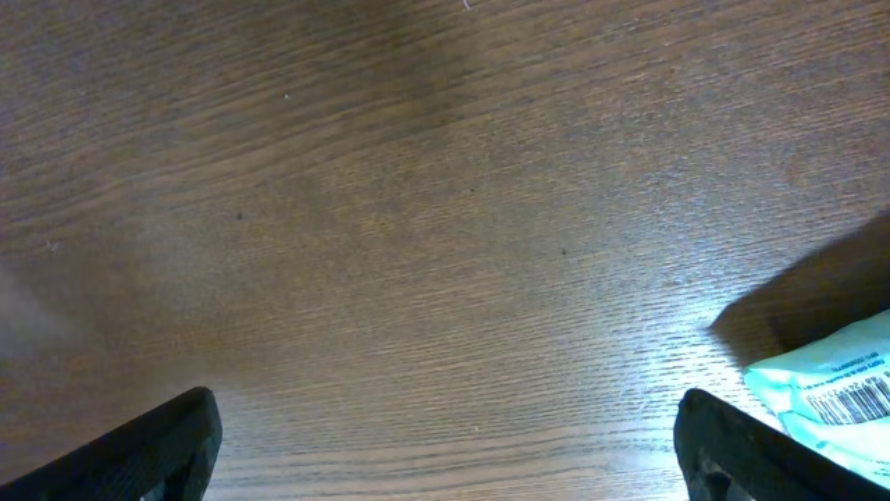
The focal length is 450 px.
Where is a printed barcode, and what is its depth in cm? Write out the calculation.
Pixel: (854, 404)
Edge pixels: (846, 387), (856, 422)
Apparent size = √((856 - 846)² + (422 - 387)²) = 36 px
Real size ≈ 1.2 cm
Distance from the camera = focal length × real size / apparent size = 450 × 1.2 / 36 = 15.0 cm
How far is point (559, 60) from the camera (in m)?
0.165
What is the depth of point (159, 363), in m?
0.230
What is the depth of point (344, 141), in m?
0.184
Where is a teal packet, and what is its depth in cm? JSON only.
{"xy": [821, 384], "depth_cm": 15.7}
